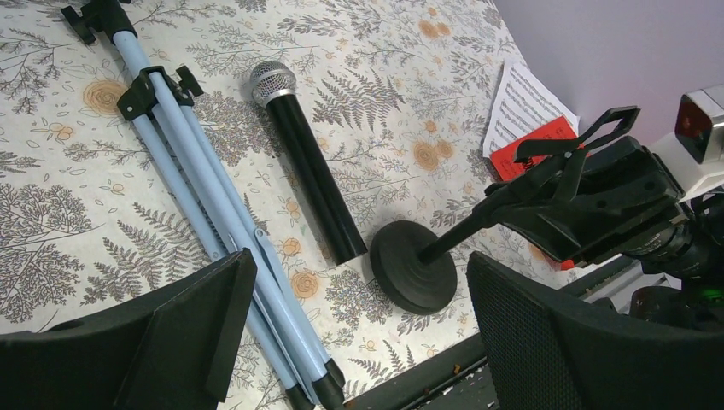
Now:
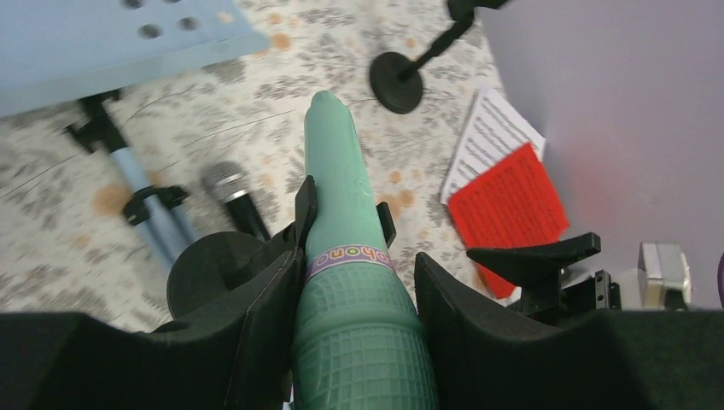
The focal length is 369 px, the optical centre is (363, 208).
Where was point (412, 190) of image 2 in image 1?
[451, 142]
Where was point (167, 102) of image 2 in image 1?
[183, 14]
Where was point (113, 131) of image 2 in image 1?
[119, 12]
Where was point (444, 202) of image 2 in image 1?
[486, 157]
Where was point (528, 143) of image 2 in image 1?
[562, 117]
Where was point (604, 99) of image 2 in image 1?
[641, 58]
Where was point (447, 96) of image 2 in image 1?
[475, 63]
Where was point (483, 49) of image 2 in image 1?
[503, 30]
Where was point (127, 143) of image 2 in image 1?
[134, 31]
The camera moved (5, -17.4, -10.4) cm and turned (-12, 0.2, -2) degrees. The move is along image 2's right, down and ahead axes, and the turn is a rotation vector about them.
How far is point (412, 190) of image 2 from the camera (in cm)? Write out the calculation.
Same point in image 1: (451, 142)
Lens distortion: small
With the camera's turn undone = (451, 142) rotated by (12, -0.2, 2) degrees = (459, 61)
Disparity in y = 61 - 190 = -129 px
Pixels from centre = 61 - 208 = -147 px
Depth = (focal length * move down - pixels from centre * move ahead) / disparity = (369 * (-17.4) - (-147) * (-10.4)) / (-129) = (-6420.6 - 1528.8) / (-129) = -7949.4 / (-129) = 61.6 cm
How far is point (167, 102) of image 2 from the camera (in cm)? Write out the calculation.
Same point in image 1: (183, 14)
Lens distortion: small
With the camera's turn undone = (183, 14) rotated by (12, -0.2, 2) degrees = (163, -107)
Disparity in y = -107 - 102 = -209 px
Pixels from centre = -107 - 208 = -315 px
Depth = (focal length * move down - pixels from centre * move ahead) / disparity = (369 * (-17.4) - (-315) * (-10.4)) / (-209) = (-6420.6 - 3276) / (-209) = -9696.6 / (-209) = 46.4 cm
